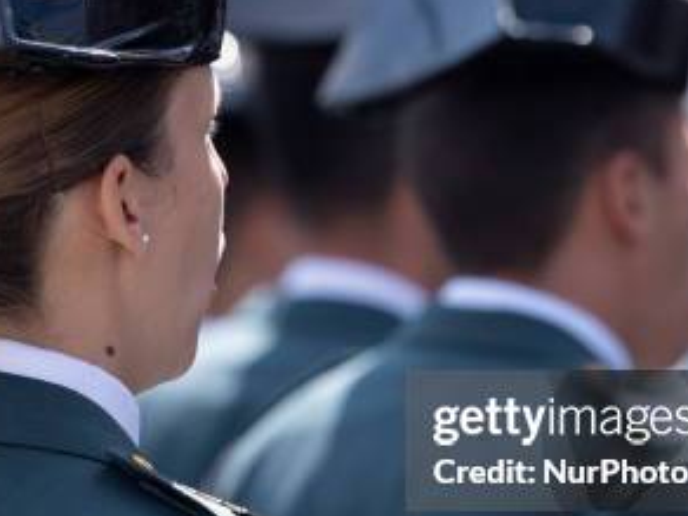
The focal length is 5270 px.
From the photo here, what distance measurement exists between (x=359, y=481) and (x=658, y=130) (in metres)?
0.91

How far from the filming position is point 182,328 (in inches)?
179

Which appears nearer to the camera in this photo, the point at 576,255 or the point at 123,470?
the point at 123,470

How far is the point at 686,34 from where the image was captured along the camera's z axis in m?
7.45

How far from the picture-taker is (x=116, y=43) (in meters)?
4.29

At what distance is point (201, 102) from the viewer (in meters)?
4.54

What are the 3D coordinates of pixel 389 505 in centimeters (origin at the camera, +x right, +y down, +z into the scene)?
(6, 30, 647)

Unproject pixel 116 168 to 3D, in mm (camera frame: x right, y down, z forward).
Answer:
(-187, -74, 4334)

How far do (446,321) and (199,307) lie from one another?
7.51 feet

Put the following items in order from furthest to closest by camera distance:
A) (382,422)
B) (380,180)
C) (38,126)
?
(380,180) → (382,422) → (38,126)

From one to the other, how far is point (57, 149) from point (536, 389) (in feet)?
5.09

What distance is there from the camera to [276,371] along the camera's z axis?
8678 millimetres

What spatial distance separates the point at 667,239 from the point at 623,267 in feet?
0.55

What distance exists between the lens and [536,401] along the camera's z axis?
5.55 meters

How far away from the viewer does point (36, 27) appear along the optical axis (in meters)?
4.19

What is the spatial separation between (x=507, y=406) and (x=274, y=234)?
5.25 metres

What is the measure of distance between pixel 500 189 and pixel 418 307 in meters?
1.78

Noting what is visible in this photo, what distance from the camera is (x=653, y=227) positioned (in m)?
7.19

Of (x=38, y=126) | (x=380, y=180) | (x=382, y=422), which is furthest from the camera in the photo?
(x=380, y=180)

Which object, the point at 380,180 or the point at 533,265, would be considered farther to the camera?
the point at 380,180

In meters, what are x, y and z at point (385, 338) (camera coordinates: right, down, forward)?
(0.07, 0.13, 8.74)

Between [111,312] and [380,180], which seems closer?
[111,312]

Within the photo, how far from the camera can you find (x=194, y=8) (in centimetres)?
443
